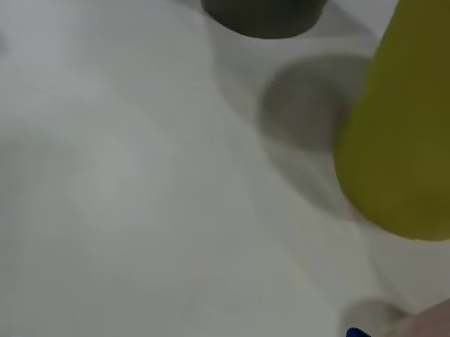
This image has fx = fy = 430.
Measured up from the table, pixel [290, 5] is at 0.050 meters.
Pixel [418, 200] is 0.061 meters above the table.
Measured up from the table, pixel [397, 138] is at 0.102 meters.
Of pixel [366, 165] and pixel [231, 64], pixel [366, 165] is higher.
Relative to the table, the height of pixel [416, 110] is 0.133 meters.
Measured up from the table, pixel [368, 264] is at 0.000 meters.
